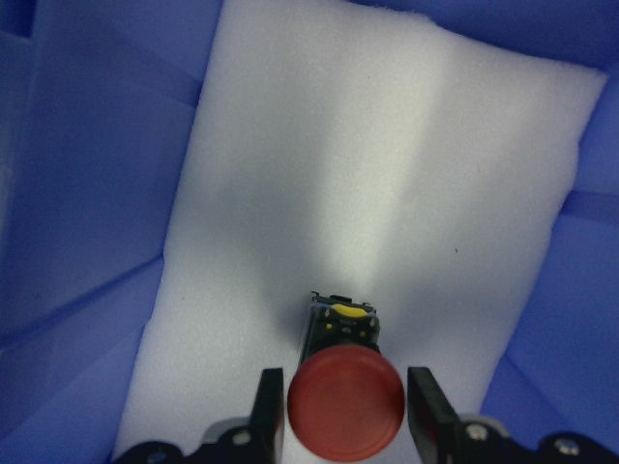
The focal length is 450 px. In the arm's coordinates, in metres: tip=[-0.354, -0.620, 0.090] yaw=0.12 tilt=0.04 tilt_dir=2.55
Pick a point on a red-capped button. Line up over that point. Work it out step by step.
Red-capped button: pixel (346, 391)
Spot straight below the gripper: (344, 393)
Gap right in the image ≈ 0.000 m
Gap up in the image ≈ 0.007 m
Image right, in the arm's axes = (cos(yaw), sin(yaw)) = (cos(0.12), sin(0.12)) = (0.993, 0.120)
Image up, in the arm's axes = (-sin(yaw), cos(yaw)) = (-0.120, 0.993)
Move = gap right · image right + gap up · image up = 0.000 · (0.993, 0.120) + 0.007 · (-0.120, 0.993) = (-0.001, 0.007) m
Goal = tip + move = (-0.354, -0.620) + (-0.001, 0.007) = (-0.355, -0.613) m
Length of the move = √((-0.001)² + 0.007²) = 0.007 m
Already lined up (within 0.02 m)? 0.007 < 0.02, so yes
